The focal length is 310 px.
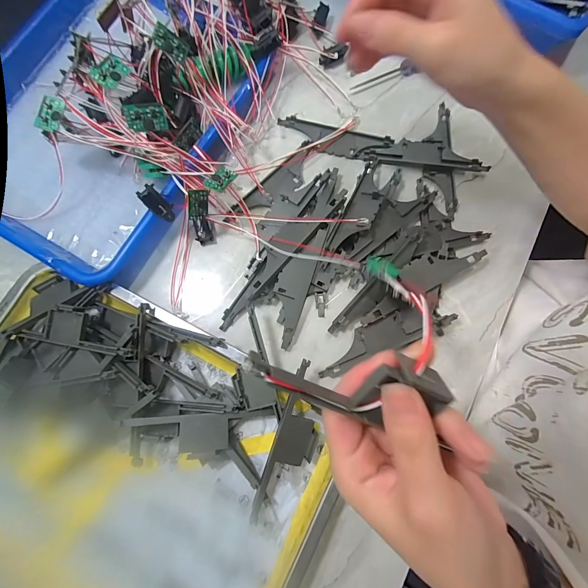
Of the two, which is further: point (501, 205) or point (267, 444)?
point (501, 205)

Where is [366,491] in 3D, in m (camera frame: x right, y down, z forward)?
(0.033, 0.092, 0.144)

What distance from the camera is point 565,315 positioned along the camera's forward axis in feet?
0.764

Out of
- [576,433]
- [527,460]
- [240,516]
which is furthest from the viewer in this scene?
[240,516]

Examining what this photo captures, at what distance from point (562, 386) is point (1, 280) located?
0.496m

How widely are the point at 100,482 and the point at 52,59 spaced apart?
45.3 cm

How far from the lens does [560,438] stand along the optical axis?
189 millimetres

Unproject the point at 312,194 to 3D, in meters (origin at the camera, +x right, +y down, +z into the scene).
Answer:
(0.019, -0.103, 0.321)

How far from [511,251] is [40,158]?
19.79 inches

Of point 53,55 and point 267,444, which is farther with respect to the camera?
point 53,55

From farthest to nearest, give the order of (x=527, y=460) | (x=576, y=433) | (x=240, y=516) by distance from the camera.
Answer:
(x=240, y=516)
(x=527, y=460)
(x=576, y=433)

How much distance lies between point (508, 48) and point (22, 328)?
16.78 inches

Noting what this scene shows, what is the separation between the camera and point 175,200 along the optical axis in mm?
300

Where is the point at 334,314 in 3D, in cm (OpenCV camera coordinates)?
(4.0, 2.1, 31.1)

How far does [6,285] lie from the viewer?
320 millimetres

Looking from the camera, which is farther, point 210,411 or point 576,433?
point 210,411

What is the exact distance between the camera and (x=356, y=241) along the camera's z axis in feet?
1.035

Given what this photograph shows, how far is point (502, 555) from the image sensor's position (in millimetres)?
144

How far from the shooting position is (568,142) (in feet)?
0.725

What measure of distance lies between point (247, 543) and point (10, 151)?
0.460 meters

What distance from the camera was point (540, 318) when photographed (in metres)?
0.299

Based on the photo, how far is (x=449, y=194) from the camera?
331mm
